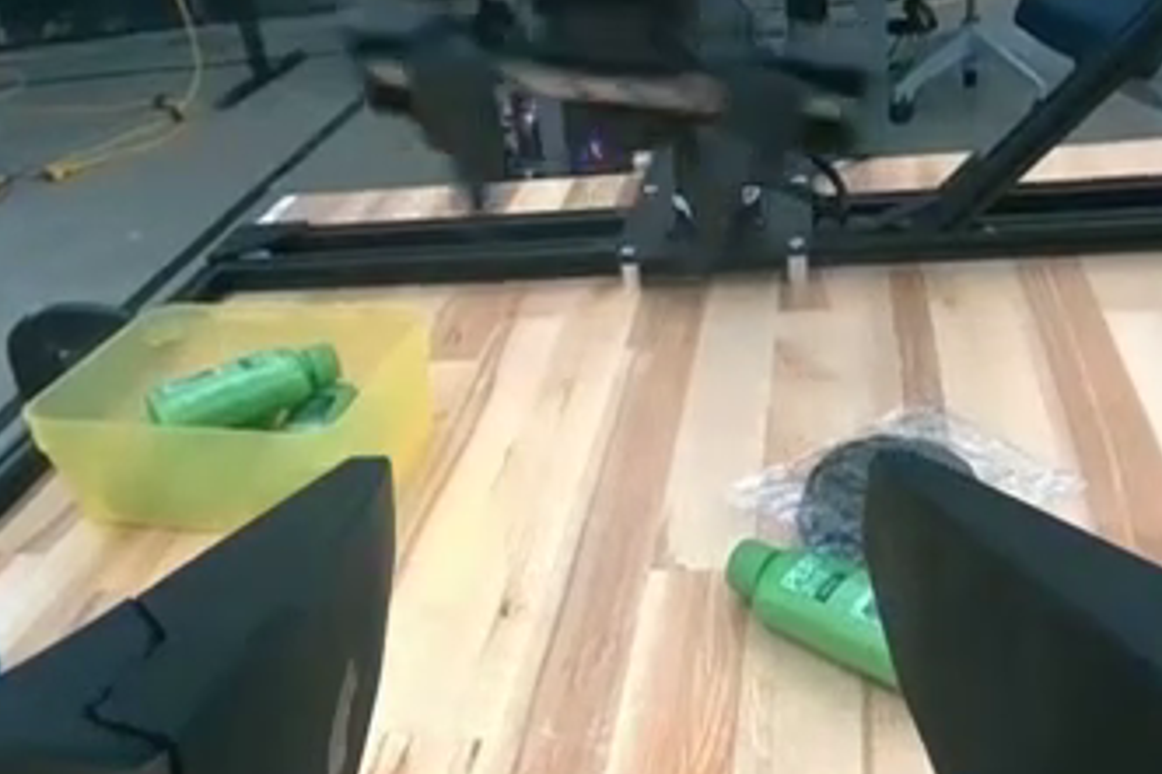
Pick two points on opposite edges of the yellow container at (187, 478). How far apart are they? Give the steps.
Physical size ≈ 20.2 cm
Opposite edges: (30, 427), (432, 405)
Size in pixels = √((432 − 30)² + (427 − 405)²) = 403 px
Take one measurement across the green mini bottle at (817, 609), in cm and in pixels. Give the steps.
Physical size ≈ 3.5 cm
Opposite edges: (802, 643), (840, 560)
Size in pixels = √((840 − 802)² + (643 − 560)²) = 91 px
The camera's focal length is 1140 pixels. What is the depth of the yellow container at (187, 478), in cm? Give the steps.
Depth = focal length × physical size / size in pixels = 1140 × 20.2 / 403 = 57.1 cm
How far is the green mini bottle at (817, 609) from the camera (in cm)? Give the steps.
Depth = focal length × physical size / size in pixels = 1140 × 3.5 / 91 = 43.8 cm
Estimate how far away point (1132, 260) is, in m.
0.682
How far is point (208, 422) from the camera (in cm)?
59.9
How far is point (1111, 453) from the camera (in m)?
0.520
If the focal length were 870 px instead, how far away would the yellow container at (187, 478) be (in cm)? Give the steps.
Depth = focal length × physical size / size in pixels = 870 × 20.2 / 403 = 43.6 cm
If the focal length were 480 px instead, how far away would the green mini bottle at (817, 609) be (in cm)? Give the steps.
Depth = focal length × physical size / size in pixels = 480 × 3.5 / 91 = 18.5 cm
